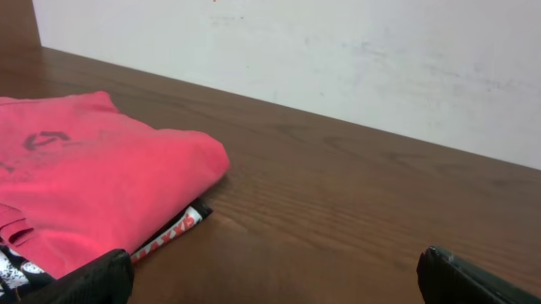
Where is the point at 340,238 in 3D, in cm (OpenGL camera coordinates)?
(7.9, -9.8, -34.0)

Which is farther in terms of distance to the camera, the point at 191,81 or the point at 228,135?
the point at 191,81

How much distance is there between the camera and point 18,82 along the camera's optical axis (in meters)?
0.500

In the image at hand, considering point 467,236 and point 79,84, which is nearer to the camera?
point 467,236

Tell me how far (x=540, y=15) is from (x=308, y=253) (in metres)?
0.532

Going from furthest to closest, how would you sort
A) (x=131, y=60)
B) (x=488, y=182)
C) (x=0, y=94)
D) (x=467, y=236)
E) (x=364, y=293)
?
1. (x=131, y=60)
2. (x=488, y=182)
3. (x=0, y=94)
4. (x=467, y=236)
5. (x=364, y=293)

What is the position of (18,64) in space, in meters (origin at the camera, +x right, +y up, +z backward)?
(-0.453, 0.157, -0.553)

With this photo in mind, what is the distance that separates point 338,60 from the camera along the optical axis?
0.555 metres

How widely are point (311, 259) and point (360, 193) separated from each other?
14.6 cm

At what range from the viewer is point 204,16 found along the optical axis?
0.555 metres

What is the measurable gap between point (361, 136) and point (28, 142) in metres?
0.489

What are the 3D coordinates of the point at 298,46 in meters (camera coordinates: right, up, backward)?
(0.051, 0.191, -0.554)

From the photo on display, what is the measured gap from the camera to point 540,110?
1.776ft

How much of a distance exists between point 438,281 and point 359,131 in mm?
523

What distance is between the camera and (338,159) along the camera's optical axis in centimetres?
48.5

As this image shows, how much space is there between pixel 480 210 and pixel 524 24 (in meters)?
0.313

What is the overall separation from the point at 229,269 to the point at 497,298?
247 millimetres

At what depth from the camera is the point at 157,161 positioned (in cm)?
27.5

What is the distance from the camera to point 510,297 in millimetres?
63

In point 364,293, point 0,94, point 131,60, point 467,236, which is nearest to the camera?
point 364,293

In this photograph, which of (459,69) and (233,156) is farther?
(459,69)

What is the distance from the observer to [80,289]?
7.2 centimetres

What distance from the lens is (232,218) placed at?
13.23 inches
